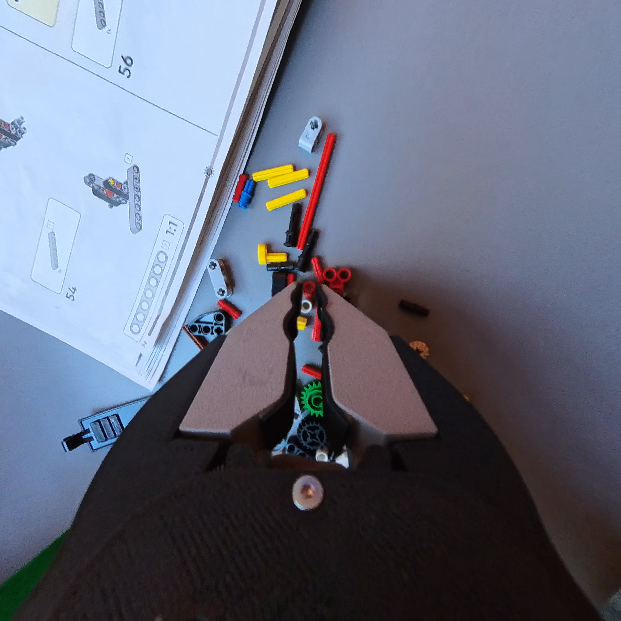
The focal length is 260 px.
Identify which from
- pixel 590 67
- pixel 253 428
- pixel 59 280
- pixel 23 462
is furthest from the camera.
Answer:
pixel 23 462

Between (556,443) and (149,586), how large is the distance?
0.206 meters

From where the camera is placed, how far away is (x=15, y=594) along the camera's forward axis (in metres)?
0.143

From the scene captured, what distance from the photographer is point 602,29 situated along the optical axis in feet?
0.411

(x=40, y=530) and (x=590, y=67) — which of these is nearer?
(x=590, y=67)

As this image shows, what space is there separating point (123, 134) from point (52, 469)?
23.4 centimetres

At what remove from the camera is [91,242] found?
159 millimetres

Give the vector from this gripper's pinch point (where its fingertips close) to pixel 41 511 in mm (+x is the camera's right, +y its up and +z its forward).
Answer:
(-201, -165, 43)

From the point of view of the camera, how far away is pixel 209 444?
62 mm

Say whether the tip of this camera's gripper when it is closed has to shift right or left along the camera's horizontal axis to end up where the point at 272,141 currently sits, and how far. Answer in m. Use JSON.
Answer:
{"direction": "left", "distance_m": 0.021}

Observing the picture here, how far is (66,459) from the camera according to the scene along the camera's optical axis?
0.188 meters

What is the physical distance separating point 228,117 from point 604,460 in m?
0.281

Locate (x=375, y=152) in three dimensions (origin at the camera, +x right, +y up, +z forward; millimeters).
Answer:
(36, 87, 143)

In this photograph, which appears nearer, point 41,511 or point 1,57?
point 1,57

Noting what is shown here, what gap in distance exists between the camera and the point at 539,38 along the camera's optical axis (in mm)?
128

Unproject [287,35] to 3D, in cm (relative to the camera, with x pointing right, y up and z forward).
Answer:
(-1.1, 13.8, 13.1)

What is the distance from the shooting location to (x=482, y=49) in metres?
0.132

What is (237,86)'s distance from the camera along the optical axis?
0.127m

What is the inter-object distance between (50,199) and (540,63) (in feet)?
0.913

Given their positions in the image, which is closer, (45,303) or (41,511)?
(45,303)

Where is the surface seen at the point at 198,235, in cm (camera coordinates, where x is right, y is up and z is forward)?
(-6.3, 4.2, 14.6)

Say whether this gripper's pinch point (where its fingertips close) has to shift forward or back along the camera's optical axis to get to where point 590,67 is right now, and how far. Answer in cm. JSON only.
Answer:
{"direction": "back", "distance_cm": 2.4}

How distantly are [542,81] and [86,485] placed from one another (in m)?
0.374

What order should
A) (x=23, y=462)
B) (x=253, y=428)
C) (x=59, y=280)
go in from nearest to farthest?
(x=253, y=428) → (x=59, y=280) → (x=23, y=462)

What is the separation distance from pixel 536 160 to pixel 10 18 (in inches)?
11.20

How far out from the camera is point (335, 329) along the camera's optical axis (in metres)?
0.098

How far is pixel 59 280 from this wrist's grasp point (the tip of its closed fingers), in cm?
16.1
